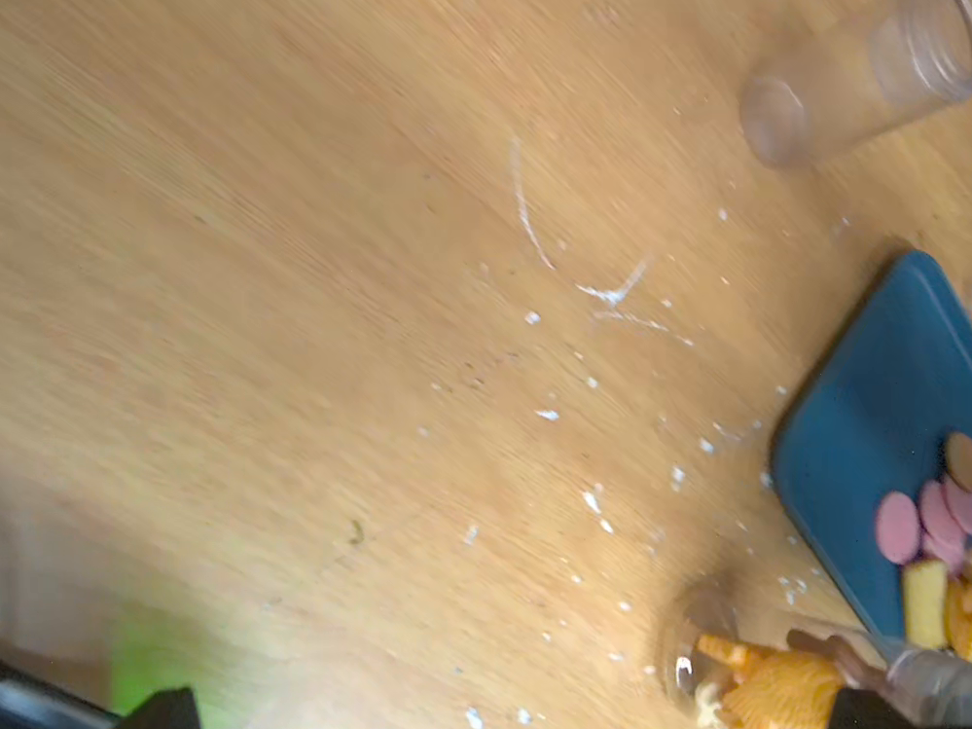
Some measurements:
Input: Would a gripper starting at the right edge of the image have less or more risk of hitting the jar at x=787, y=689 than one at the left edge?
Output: more
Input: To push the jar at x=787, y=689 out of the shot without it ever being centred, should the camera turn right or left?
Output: left
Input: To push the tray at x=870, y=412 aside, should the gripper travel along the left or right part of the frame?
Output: right
